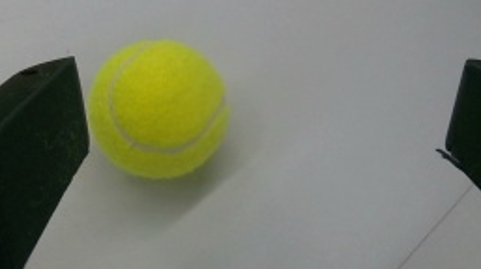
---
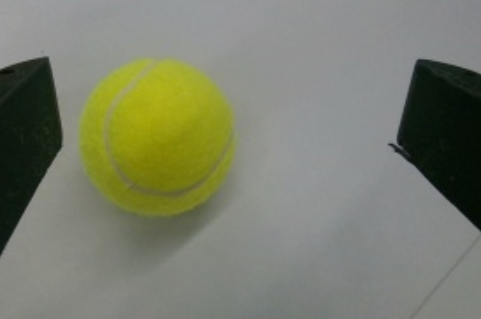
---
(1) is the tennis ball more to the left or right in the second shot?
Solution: Left
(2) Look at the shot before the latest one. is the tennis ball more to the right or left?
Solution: Left
